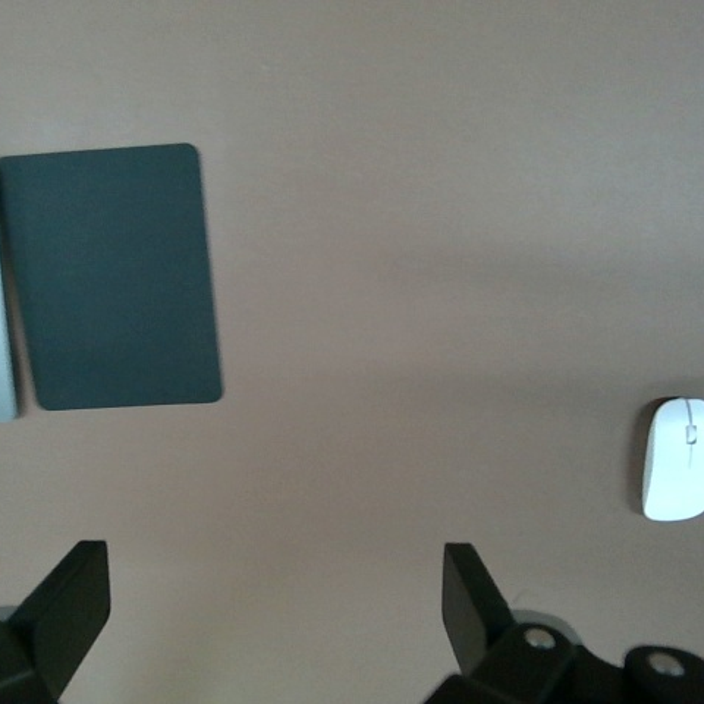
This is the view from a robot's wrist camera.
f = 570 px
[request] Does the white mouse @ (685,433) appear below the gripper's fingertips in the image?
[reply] No
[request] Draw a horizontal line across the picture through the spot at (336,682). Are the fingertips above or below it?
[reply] Above
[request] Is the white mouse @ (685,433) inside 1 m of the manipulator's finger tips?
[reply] Yes
